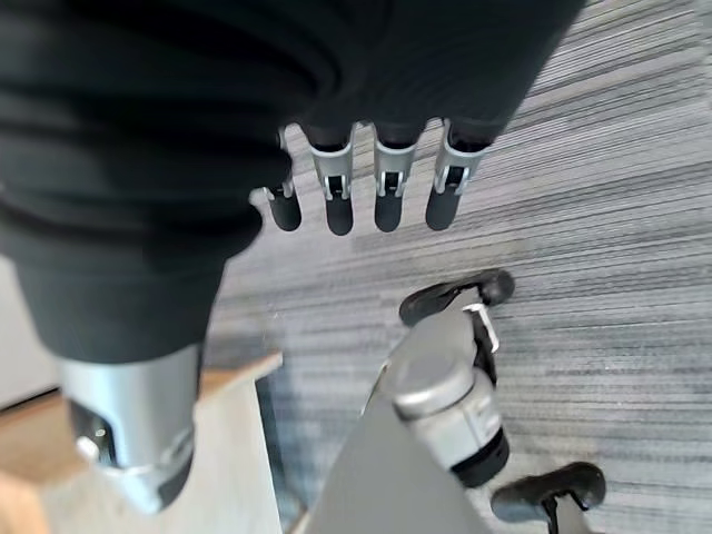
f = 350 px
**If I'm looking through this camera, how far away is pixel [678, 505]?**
~52.0 centimeters

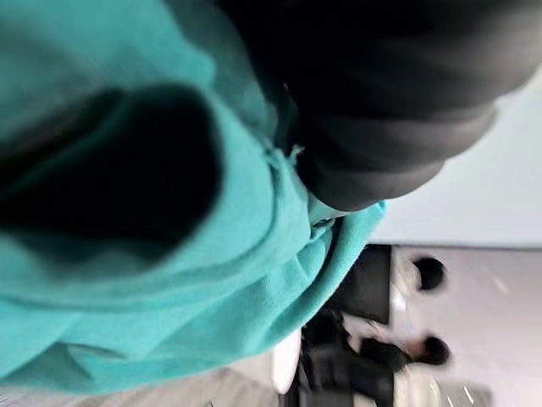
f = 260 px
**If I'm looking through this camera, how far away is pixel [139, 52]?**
~6.5 centimeters

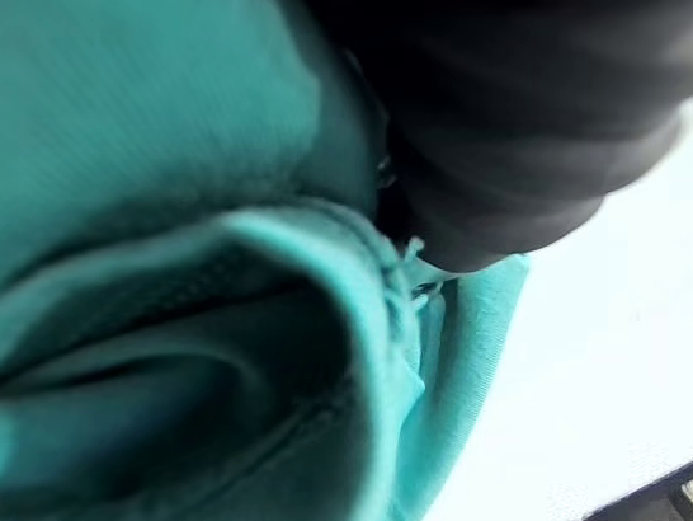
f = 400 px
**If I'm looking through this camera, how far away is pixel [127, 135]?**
~6.2 centimeters

